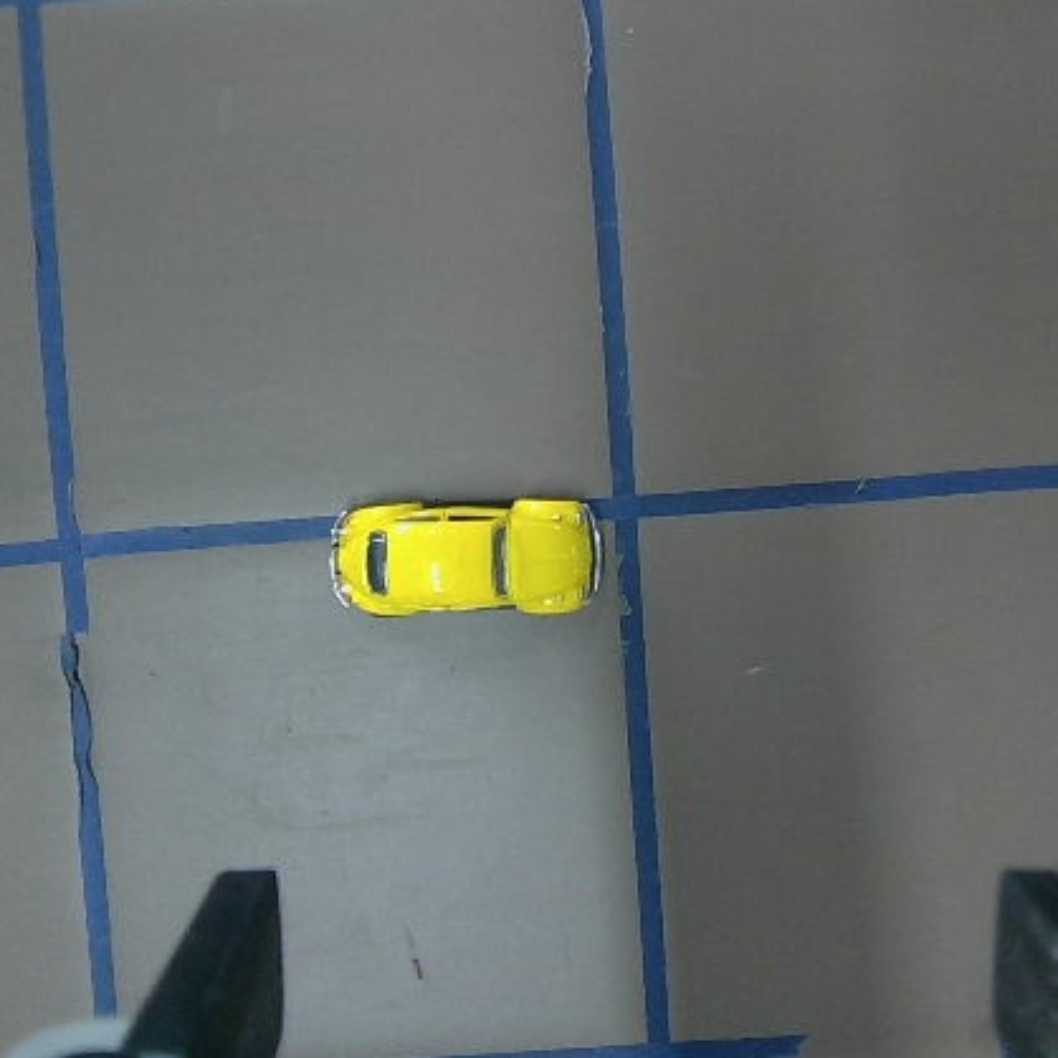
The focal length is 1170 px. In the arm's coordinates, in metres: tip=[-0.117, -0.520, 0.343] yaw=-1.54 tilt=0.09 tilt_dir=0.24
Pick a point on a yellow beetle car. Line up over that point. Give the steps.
Yellow beetle car: pixel (527, 555)
Spot straight below the gripper: (584, 605)
Offset right in the image ≈ -0.022 m
Offset up in the image ≈ 0.022 m
Image right, in the arm's axes = (cos(yaw), sin(yaw)) = (cos(-1.54), sin(-1.54)) = (0.031, -1.000)
Image up, in the arm's axes = (-sin(yaw), cos(yaw)) = (1.000, 0.031)
Move = offset right × image right + offset up × image up = -0.022 × (0.031, -1.000) + 0.022 × (1.000, 0.031) = (0.021, 0.023) m
Target = tip + move = (-0.117, -0.520) + (0.021, 0.023) = (-0.096, -0.497) m
Distance to move = √(0.021² + 0.023²) = 0.031 m
Already lined up (within 0.02 m)? 0.031 ≥ 0.02, so no
